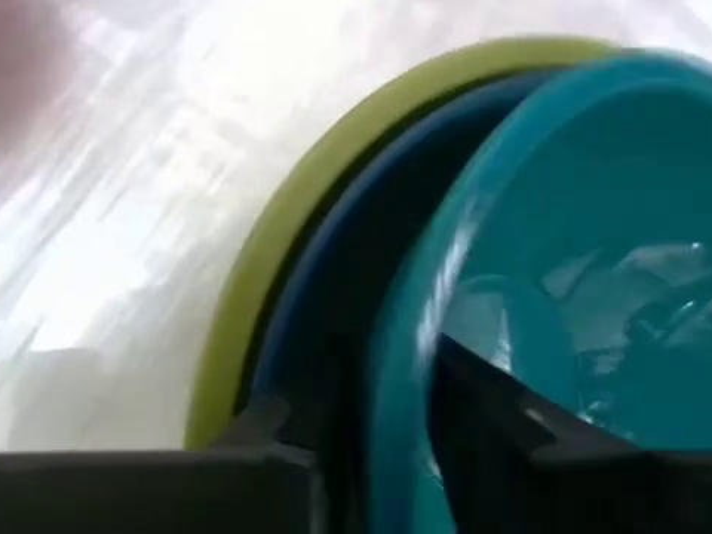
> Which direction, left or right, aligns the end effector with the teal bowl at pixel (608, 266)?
right
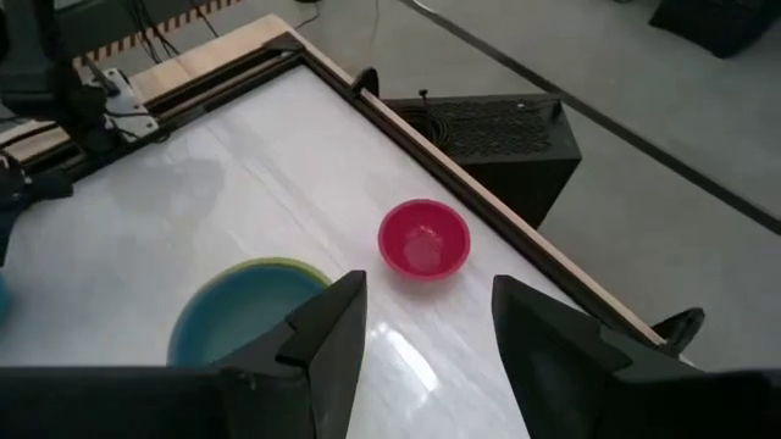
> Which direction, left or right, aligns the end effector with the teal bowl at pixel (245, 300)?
left
